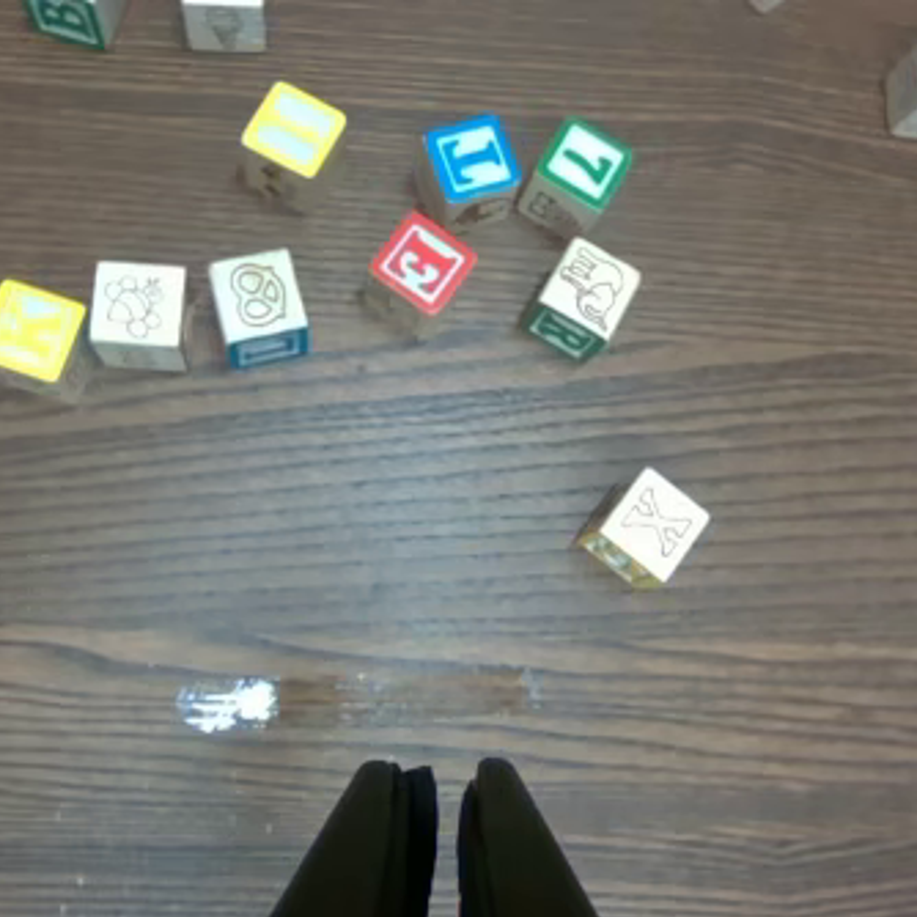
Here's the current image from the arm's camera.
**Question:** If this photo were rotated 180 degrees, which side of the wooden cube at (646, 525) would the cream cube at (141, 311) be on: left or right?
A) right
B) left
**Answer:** A

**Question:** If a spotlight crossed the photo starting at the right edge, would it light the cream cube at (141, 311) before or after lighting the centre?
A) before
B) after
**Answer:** B

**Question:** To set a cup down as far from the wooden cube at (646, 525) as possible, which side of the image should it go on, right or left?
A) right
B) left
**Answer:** B

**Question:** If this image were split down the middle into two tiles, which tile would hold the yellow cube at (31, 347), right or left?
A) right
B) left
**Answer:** B

